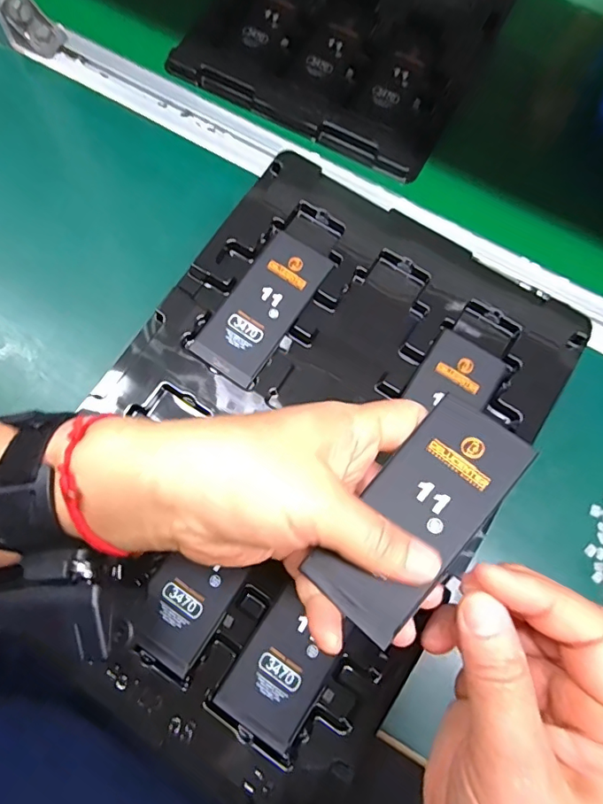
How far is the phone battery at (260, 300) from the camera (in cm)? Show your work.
Opposite edges: (308, 246), (215, 370)
Real size ≈ 9.5 cm
Apparent size = √((308 - 215)² + (370 - 246)²) = 155 px
Focal length ≈ 500 px
Depth = focal length · real size / apparent size = 500 · 9.5 / 155 = 30.6 cm
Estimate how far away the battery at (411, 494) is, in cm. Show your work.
Opposite edges: (494, 420), (339, 611)
Real size ≈ 10.0 cm
Apparent size = √((494 - 339)² + (611 - 420)²) = 246 px
Depth = focal length · real size / apparent size = 500 · 10.0 / 246 = 20.3 cm
